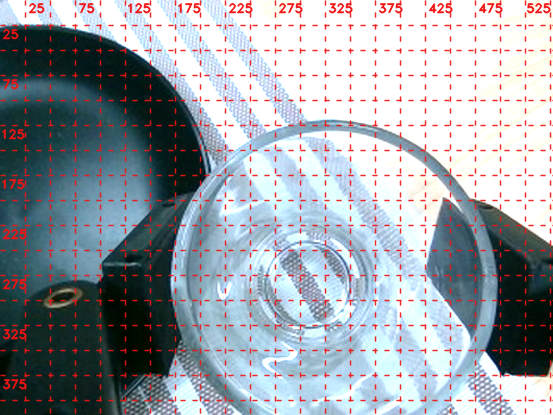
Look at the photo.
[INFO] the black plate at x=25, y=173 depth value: 21.0 centimeters.
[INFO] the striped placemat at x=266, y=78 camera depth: 22.1 centimeters.
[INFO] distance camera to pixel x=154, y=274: 7.5 centimeters.
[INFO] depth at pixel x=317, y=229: 17.3 centimeters.
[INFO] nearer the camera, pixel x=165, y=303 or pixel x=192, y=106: Pixel x=165, y=303.
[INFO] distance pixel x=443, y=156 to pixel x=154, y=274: 17.9 centimeters.
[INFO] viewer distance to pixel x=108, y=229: 20.1 centimeters.
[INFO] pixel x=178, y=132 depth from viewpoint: 19.3 centimeters.
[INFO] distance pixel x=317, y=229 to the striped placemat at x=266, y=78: 10.1 centimeters.
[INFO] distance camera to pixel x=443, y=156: 20.4 centimeters.
